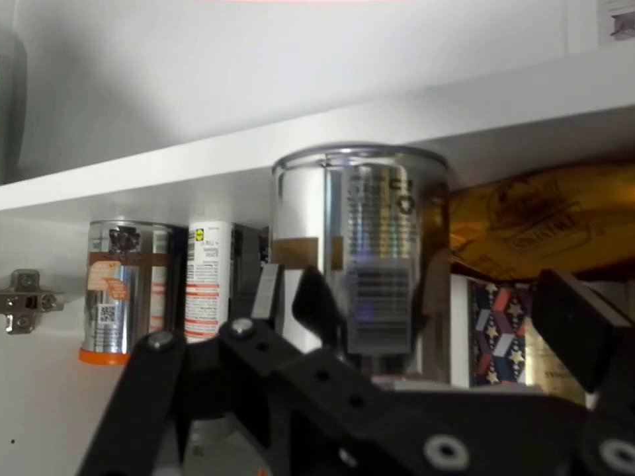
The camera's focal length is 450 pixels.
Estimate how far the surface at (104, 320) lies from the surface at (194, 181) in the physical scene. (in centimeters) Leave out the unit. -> 20.8
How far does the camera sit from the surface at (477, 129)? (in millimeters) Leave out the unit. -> 142
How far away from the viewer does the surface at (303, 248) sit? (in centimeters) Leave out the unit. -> 16.3
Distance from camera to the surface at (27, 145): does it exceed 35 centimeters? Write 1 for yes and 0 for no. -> 1
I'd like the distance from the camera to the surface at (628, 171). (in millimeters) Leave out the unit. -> 154
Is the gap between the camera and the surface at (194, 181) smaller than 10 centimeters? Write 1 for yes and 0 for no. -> 0
